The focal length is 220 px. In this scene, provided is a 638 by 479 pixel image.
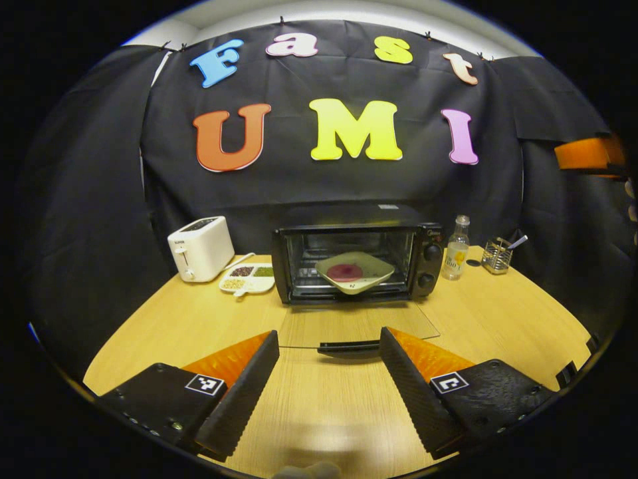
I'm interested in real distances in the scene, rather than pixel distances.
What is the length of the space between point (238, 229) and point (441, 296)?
0.671 meters

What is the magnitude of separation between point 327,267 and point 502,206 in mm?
836

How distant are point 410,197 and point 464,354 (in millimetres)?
618

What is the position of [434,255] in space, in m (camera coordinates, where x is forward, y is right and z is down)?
(0.345, 0.209, 0.033)

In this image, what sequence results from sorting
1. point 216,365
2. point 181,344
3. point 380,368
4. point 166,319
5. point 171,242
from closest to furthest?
1. point 216,365
2. point 380,368
3. point 181,344
4. point 166,319
5. point 171,242

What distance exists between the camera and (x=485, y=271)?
0.468 metres

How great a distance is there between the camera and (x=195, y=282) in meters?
0.512

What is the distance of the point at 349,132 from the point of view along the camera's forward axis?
0.650 m

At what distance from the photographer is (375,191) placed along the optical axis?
70.2 centimetres

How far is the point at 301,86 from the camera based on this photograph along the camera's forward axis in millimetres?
581

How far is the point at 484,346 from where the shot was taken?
0.773 ft

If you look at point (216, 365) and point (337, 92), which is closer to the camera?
point (216, 365)

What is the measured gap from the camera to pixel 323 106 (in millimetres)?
614

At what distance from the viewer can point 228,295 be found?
0.457 metres

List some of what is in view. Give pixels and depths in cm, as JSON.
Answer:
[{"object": "open oven", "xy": [354, 256], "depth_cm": 49.0}]

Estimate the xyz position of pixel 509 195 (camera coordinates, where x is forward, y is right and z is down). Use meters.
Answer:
(0.628, 0.824, -0.229)

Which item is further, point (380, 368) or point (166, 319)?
point (166, 319)

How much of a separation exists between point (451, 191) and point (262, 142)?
73.7 cm
